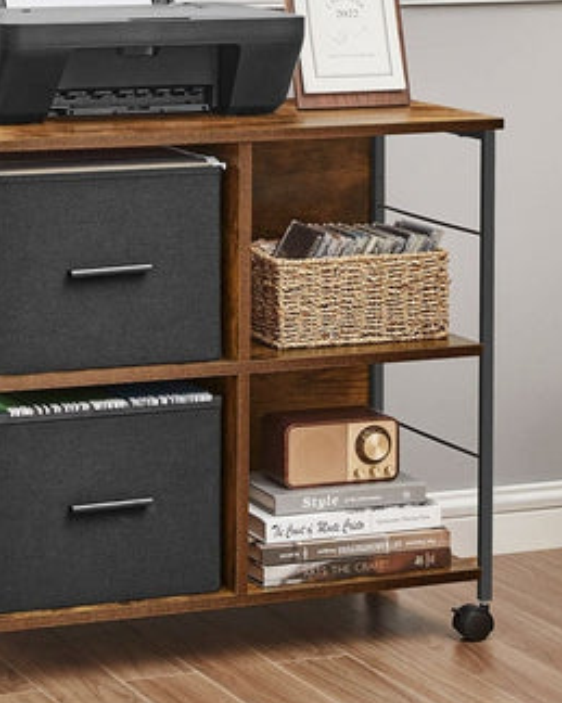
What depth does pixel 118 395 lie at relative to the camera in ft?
16.1

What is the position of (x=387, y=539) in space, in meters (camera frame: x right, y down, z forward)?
(0.15, 0.27, 5.08)

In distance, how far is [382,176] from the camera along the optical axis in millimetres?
5451

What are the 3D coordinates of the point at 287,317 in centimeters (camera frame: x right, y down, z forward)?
(1, -5, 492)

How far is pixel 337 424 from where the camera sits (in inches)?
201

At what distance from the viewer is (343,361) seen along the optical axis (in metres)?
4.95

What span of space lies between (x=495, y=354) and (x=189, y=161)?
111 cm

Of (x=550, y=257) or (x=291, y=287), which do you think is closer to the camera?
(x=291, y=287)

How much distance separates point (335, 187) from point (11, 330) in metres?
0.91

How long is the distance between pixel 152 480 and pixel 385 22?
83cm

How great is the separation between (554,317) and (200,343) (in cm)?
111

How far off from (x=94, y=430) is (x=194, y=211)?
33 cm

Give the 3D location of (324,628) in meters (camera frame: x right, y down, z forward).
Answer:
(0.06, 0.41, 5.19)

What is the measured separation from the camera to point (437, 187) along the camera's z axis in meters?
5.66

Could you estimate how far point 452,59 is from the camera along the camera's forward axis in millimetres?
5630

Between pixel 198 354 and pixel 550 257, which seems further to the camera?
pixel 550 257

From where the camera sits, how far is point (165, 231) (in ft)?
15.8

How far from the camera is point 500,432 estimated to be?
5.80m

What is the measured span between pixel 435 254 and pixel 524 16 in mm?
769

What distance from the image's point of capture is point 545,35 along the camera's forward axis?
5713 millimetres

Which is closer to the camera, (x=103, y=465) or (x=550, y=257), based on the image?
(x=103, y=465)
